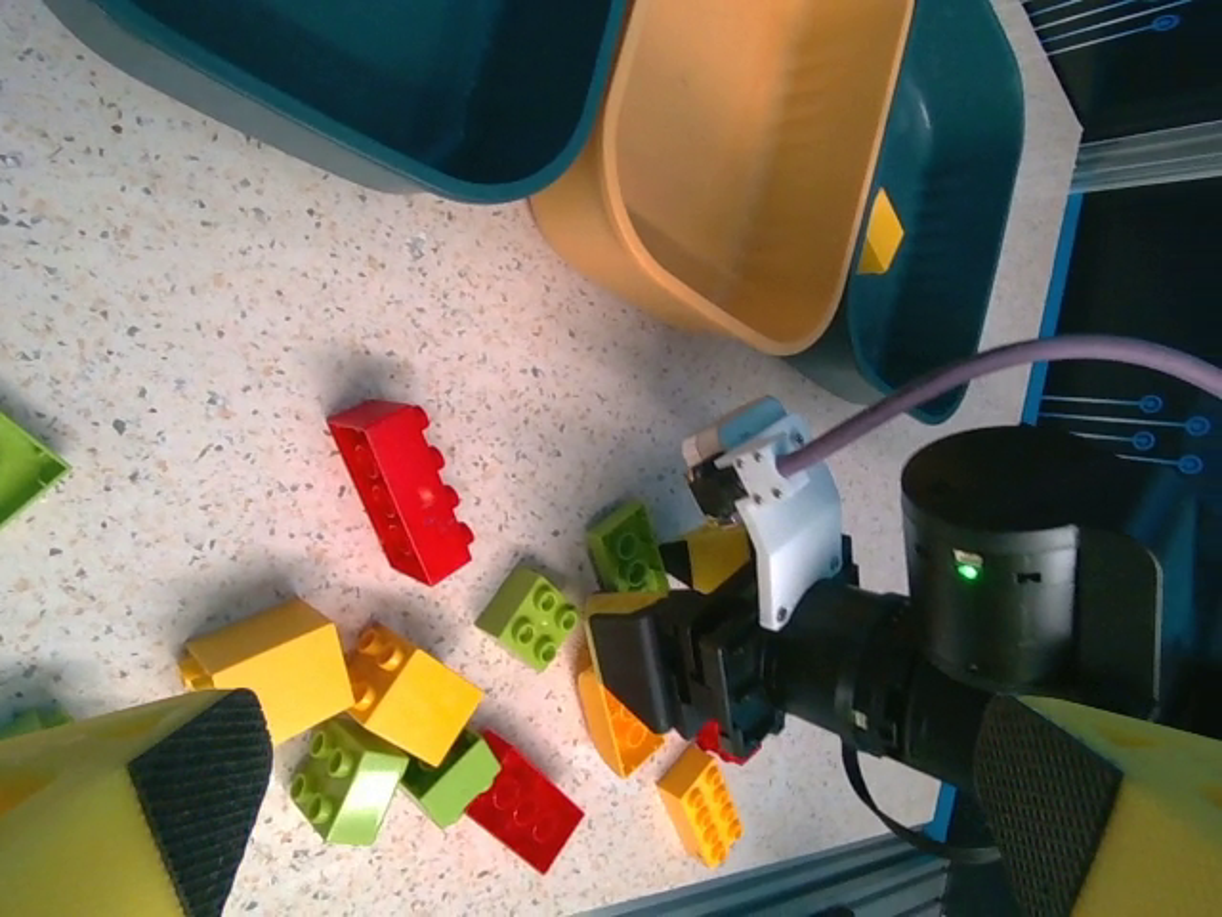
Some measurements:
Can you tell whether the green lego at (350, 774) is broader than 3 in?

Nope.

what length is the red lego at (392, 463)
I need it in inches. Digits only.

3

The teal container at (464, 100) — depth in inches? Digits only.

11

